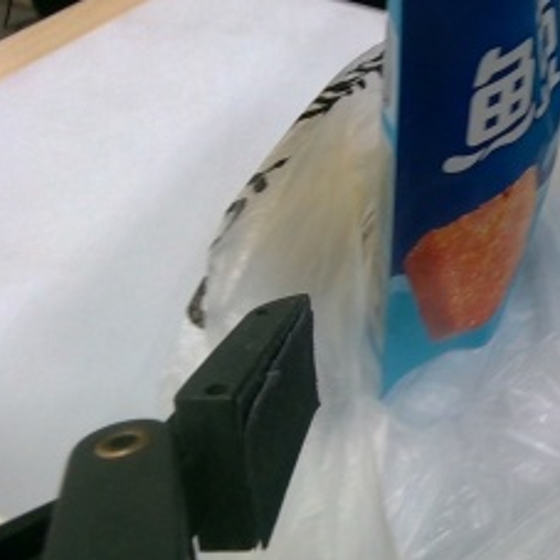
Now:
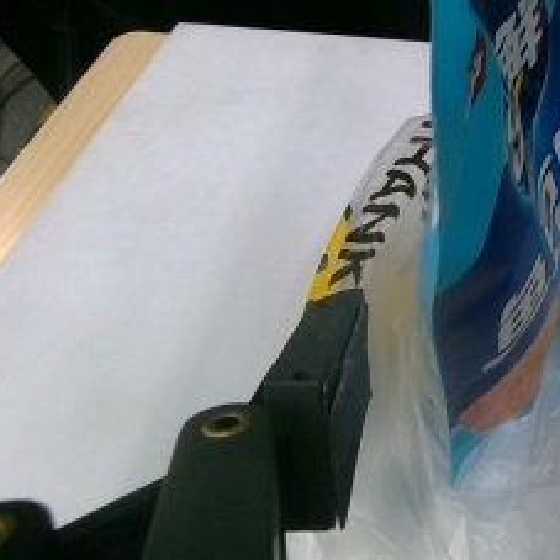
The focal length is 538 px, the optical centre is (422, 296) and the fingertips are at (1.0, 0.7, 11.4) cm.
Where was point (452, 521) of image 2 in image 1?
[371, 424]
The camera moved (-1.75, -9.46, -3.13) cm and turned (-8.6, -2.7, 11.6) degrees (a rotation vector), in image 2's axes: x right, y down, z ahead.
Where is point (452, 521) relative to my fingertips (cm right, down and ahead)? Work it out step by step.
Match in image 1: (371, 424)
Lens distortion: small
With the camera's turn undone = (371, 424) rotated by (8.6, 2.7, -11.6) degrees = (415, 346)
Disparity in y = 346 - 521 = -175 px
Pixels from centre = 346 - 296 = 50 px
Depth = (focal length * move down - pixels from centre * move ahead) / disparity = (538 * (-9.46) - 50 * (-3.13)) / (-175) = (-5089.48 - (-156.5)) / (-175) = -4932.98 / (-175) = 28.2 cm
Right of the camera = (x - centre x) * depth / focal length = (452 - 422) * 28.2 / 538 = 1.6 cm
Down from the camera = (y - centre y) * depth / focal length = (521 - 296) * 28.2 / 538 = 11.8 cm
From the fingertips = (right, down, depth) - fingertips = (1.6, 11.8, 28.2) - (1.0, 0.7, 11.4) = (0.6, 11.1, 16.8) cm
Would closing now pinch that exact spot? no
